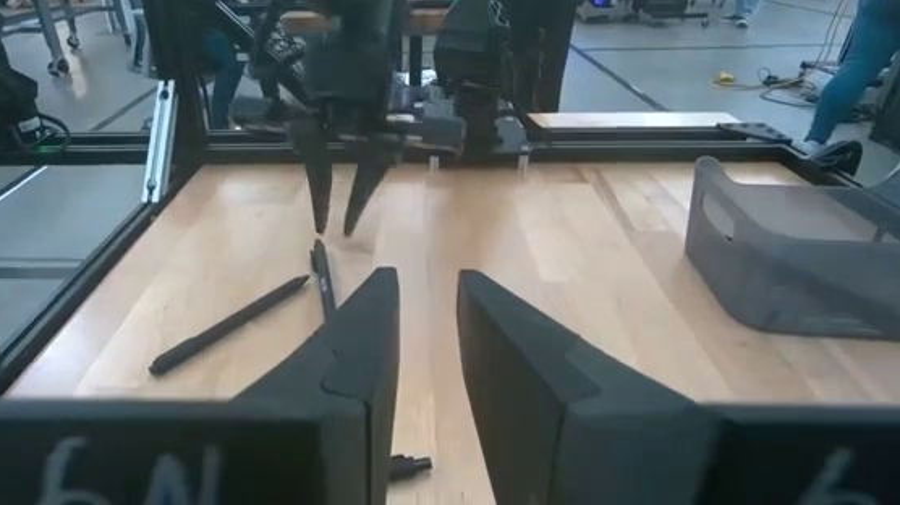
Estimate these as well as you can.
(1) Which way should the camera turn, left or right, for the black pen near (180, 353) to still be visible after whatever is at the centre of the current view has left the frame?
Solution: left
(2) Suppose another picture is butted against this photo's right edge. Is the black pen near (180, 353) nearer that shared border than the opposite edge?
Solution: no
